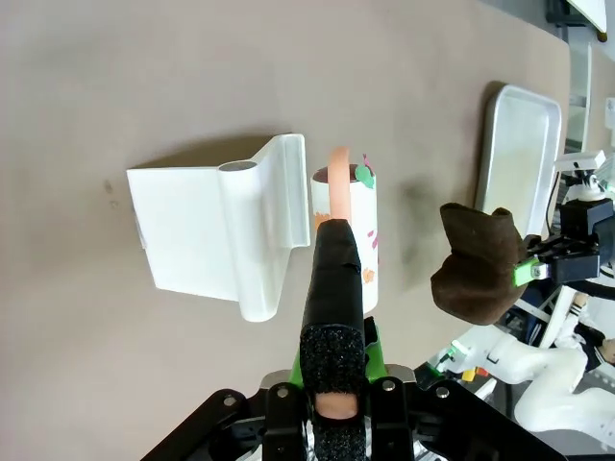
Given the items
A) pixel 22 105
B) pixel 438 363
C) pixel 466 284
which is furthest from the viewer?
pixel 438 363

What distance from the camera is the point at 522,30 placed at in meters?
0.43

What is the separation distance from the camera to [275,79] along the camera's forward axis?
0.882 ft

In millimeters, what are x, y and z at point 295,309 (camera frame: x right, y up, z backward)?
(-13, -81, -371)

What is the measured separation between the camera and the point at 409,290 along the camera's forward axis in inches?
18.69

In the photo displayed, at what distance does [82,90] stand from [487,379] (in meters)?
1.42

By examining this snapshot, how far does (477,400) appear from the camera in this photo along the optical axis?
89 millimetres

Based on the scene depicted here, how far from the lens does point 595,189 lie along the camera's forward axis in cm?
32.6

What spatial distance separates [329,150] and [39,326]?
1.014 ft

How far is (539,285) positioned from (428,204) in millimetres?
2227

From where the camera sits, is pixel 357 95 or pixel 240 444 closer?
pixel 240 444

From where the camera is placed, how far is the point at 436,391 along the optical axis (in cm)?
9.7

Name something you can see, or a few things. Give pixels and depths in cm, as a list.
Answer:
- white spotted roll (364, 213): 19.8 cm

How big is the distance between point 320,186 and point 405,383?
12.9 centimetres

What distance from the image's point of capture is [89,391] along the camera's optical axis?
271 millimetres

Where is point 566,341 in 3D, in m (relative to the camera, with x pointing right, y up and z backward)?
(1.859, -0.763, -1.931)

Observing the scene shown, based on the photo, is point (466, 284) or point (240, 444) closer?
point (240, 444)

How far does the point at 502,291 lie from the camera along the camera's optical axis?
334mm
